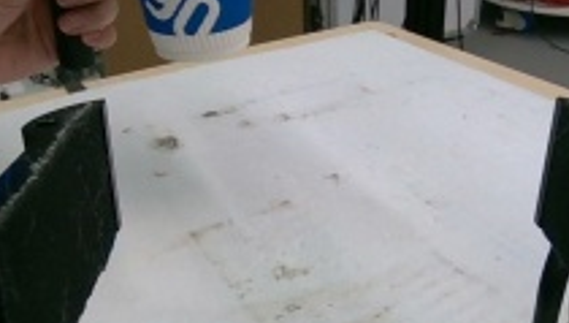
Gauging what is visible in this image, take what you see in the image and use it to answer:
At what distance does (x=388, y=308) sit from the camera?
1.047ft

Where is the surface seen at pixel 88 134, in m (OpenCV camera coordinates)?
(-0.032, -0.004, 0.096)

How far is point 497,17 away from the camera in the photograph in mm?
3084

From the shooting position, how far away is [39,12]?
36.8cm

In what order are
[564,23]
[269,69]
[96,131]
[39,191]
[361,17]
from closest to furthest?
1. [39,191]
2. [96,131]
3. [269,69]
4. [361,17]
5. [564,23]

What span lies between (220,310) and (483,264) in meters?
0.156

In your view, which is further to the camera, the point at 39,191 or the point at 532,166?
the point at 532,166

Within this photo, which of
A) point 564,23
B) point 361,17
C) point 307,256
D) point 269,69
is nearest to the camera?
point 307,256

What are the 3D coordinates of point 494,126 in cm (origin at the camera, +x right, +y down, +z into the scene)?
(18.2, -3.0, 51.1)

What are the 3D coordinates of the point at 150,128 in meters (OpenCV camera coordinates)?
(-0.123, -0.030, 0.541)

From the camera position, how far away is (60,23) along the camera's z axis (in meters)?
0.362

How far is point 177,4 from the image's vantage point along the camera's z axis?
1.021 feet

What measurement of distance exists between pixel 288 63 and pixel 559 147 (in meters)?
0.592

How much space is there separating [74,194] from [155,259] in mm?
289

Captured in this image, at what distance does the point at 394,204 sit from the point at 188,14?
0.192 m

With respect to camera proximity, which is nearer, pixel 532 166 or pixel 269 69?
pixel 532 166

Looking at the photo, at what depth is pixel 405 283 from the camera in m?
0.336

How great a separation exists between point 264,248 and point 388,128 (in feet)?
0.646

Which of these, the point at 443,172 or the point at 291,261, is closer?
the point at 291,261

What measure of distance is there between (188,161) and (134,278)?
0.146 metres

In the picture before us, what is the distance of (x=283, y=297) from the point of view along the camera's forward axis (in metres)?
0.332

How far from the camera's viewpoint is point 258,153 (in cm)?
48.7

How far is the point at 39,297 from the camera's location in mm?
78
